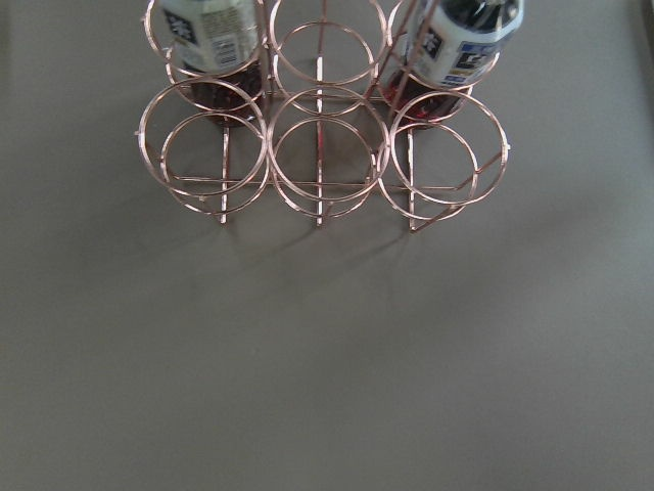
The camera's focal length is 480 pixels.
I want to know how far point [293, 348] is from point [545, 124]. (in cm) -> approx. 33.4 centimetres
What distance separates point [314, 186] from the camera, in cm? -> approx. 45.0 centimetres
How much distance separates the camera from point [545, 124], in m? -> approx. 0.479 metres
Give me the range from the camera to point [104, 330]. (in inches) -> approx. 16.3 inches
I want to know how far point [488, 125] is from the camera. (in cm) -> approx. 47.4 centimetres
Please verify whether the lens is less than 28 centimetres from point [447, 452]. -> no
